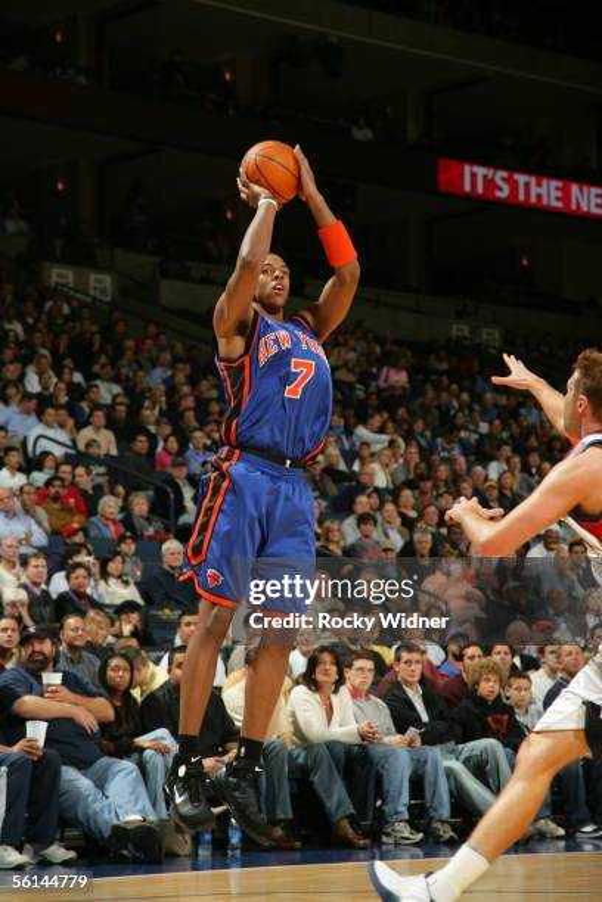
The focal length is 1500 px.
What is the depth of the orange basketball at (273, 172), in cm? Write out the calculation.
Endpoints: (279, 141), (279, 205)
Actual span ≈ 27.2 cm
Span in the image = 205 - 141 = 64 px
Distance from the camera = focal length · actual span / span in the image = 1500 · 27.2 / 64 = 637.5 cm
